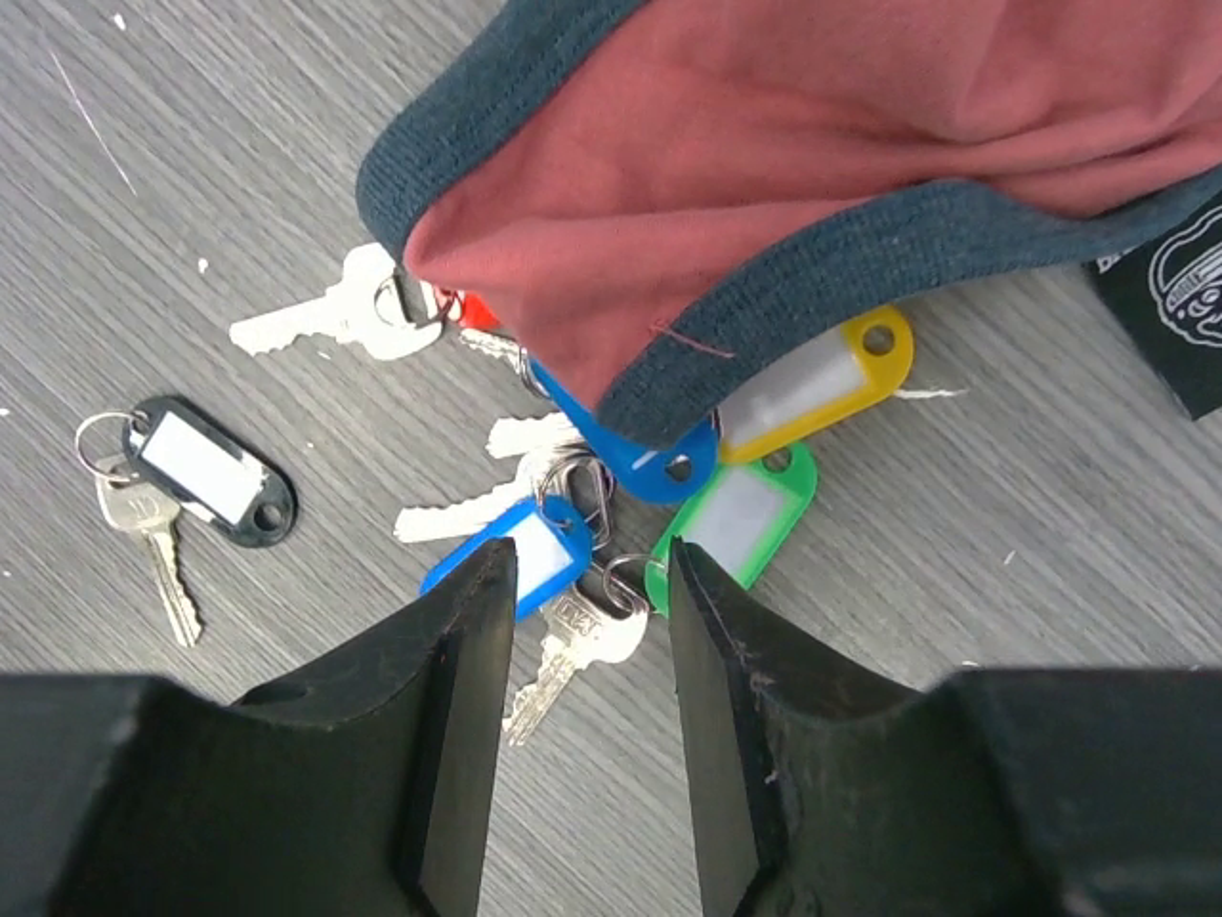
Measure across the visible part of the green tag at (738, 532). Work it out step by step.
True size ≈ 2.2 cm
Edges: (689, 498), (772, 556)
Size in pixels = √((772 - 689)² + (556 - 498)²) = 101 px
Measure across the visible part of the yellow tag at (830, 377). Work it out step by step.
True size ≈ 4.1 cm
Edges: (722, 432), (911, 337)
Size in pixels = √((911 - 722)² + (432 - 337)²) = 212 px
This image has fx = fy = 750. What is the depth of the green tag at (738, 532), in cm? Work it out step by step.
Depth = focal length × true size / size in pixels = 750 × 2.2 / 101 = 16.3 cm
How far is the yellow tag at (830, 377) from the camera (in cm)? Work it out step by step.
Depth = focal length × true size / size in pixels = 750 × 4.1 / 212 = 14.5 cm
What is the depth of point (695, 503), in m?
0.16
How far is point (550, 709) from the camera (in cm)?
18.1
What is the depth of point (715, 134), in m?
0.13
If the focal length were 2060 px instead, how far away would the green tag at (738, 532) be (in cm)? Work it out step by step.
Depth = focal length × true size / size in pixels = 2060 × 2.2 / 101 = 44.9 cm
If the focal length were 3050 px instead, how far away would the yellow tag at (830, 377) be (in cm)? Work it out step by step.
Depth = focal length × true size / size in pixels = 3050 × 4.1 / 212 = 59.0 cm
